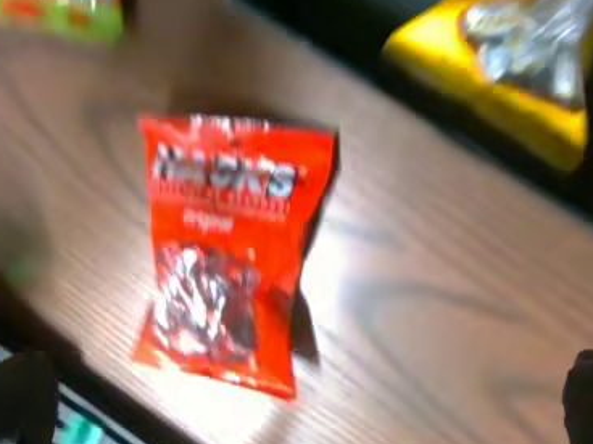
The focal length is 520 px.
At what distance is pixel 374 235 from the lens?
31.1 cm

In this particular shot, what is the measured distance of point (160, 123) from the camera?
307mm

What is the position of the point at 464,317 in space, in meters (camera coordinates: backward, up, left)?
(-0.308, -0.056, -0.099)

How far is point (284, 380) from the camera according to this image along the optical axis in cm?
31.2

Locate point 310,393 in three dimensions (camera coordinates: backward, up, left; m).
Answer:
(-0.343, -0.111, -0.009)

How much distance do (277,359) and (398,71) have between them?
6.95 inches

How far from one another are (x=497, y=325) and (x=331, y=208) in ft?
0.39

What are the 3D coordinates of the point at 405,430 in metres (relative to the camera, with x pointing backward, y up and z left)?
(-0.332, -0.131, -0.068)

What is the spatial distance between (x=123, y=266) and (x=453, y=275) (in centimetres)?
21.5

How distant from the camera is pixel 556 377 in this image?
302mm

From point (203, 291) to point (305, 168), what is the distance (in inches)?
3.64

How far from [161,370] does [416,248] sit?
0.20 meters

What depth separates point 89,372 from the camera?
1.258 feet

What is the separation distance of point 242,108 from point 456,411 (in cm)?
22.6

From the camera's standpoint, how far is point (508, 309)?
0.987 ft

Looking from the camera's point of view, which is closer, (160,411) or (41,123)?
(41,123)

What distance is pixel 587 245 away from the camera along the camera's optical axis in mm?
283

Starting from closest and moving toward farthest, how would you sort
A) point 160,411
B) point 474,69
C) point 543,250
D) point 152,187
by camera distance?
1. point 474,69
2. point 543,250
3. point 152,187
4. point 160,411

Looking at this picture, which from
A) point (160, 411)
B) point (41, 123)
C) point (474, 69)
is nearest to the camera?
point (474, 69)

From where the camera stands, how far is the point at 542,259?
0.953ft

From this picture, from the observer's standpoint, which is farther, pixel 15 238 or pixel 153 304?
pixel 15 238

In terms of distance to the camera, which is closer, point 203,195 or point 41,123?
point 203,195

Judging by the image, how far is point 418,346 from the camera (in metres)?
0.32
